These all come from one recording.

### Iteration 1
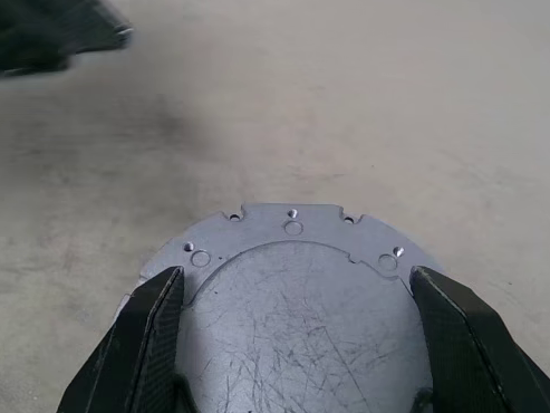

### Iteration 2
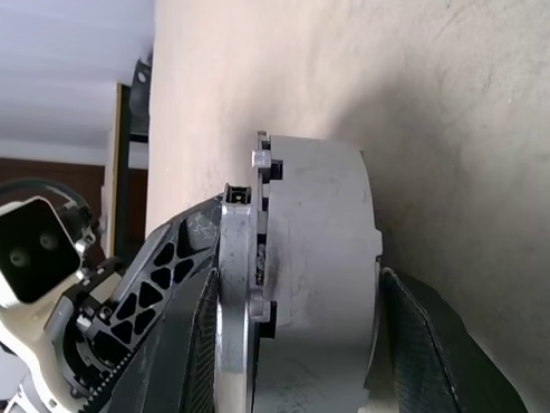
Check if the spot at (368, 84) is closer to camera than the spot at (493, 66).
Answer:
Nope.
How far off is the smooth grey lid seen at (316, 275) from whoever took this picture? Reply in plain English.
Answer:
The smooth grey lid seen at (316, 275) has a depth from the camera of 85 millimeters.
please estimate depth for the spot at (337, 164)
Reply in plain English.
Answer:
Measured from the camera, the spot at (337, 164) is 101 millimeters away.
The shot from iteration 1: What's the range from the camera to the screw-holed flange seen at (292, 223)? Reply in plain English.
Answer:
Seen from the camera, the screw-holed flange seen at (292, 223) lies at a depth of 115 millimeters.
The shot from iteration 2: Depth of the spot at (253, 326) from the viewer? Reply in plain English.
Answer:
The spot at (253, 326) has a depth from the camera of 85 millimeters.
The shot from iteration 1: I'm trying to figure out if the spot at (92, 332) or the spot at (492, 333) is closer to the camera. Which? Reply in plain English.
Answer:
Comparing how far the spot at (92, 332) and the spot at (492, 333) are from the camera, the nearer is the spot at (492, 333).
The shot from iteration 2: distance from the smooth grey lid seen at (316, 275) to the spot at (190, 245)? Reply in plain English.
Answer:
The vector from the smooth grey lid seen at (316, 275) to the spot at (190, 245) has a length of 75 millimeters.
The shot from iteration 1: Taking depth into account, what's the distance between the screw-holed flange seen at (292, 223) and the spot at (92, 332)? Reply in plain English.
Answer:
Measured point to point, the screw-holed flange seen at (292, 223) and the spot at (92, 332) are 62 millimeters apart.
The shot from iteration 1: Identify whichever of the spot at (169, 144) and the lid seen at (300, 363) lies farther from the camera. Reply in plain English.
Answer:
Given the spot at (169, 144) and the lid seen at (300, 363), the farther one from the lens is the spot at (169, 144).
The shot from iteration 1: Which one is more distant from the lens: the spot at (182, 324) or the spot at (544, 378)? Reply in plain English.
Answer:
Between the spot at (182, 324) and the spot at (544, 378), the object deeper in the scene is the spot at (182, 324).
